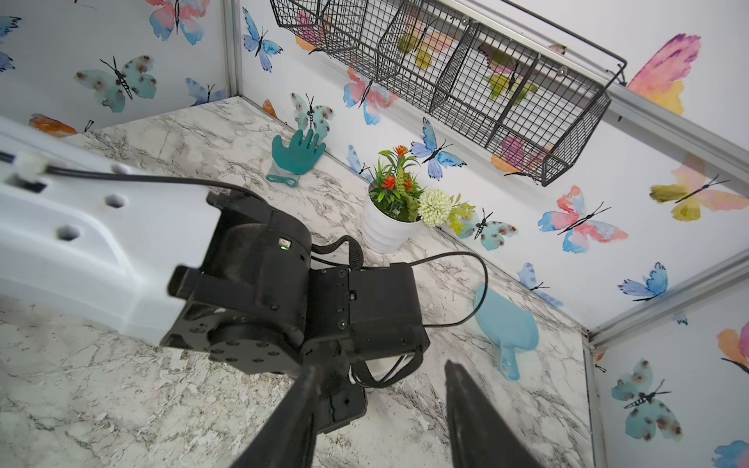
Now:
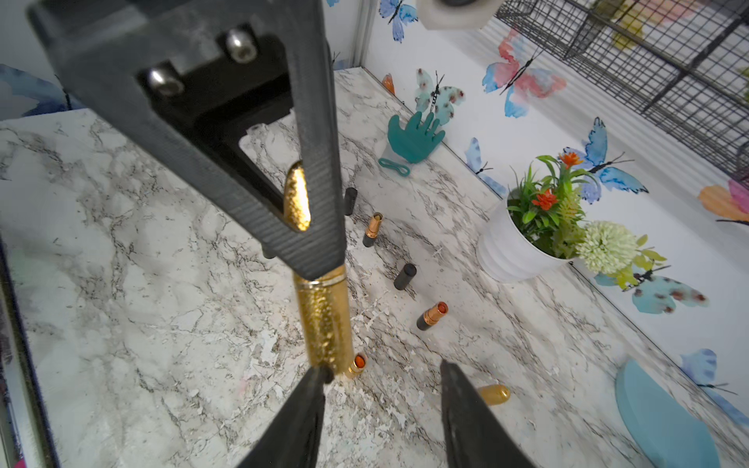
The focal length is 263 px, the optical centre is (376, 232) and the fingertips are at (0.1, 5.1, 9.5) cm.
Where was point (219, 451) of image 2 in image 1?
[139, 454]
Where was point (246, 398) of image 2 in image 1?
[160, 403]
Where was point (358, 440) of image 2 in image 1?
[274, 403]
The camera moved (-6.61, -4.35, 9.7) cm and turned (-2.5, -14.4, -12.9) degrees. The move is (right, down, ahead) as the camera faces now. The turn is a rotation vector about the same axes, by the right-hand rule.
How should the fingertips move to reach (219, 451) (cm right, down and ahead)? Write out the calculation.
Match in image 1: (139, 454)
Lens distortion: small
With the camera's turn undone = (139, 454) rotated by (2.5, 14.4, 12.9) degrees = (211, 359)
Parallax in y = 359 - 451 = -92 px
Pixels from centre = 359 - 232 = 127 px
Depth = (focal length * move down - pixels from centre * move ahead) / parallax = (263 * (-4.35) - 127 * 9.7) / (-92) = (-1144.05 - 1231.9) / (-92) = -2375.95 / (-92) = 25.8 cm
Right of the camera ≈ -15.4 cm
Down from the camera ≈ 20.2 cm
From the fingertips = (right, down, depth) - fingertips = (-15.4, 20.2, 25.8) - (0.1, 5.1, 9.5) = (-15.5, 15.1, 16.3) cm
Between the fingers? no
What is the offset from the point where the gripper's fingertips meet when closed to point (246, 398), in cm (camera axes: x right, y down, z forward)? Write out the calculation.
Match in image 1: (160, 403)
Lens distortion: small
With the camera's turn undone = (160, 403) rotated by (2.5, 14.4, 12.9) degrees = (232, 326)
Parallax in y = 326 - 398 = -72 px
Pixels from centre = 326 - 232 = 94 px
Depth = (focal length * move down - pixels from centre * move ahead) / parallax = (263 * (-4.35) - 94 * 9.7) / (-72) = (-1144.05 - 911.8) / (-72) = -2055.85 / (-72) = 28.6 cm
Right of the camera ≈ -14.1 cm
Down from the camera ≈ 17.0 cm
From the fingertips = (right, down, depth) - fingertips = (-14.1, 17.0, 28.6) - (0.1, 5.1, 9.5) = (-14.2, 11.9, 19.1) cm
Between the fingers? no
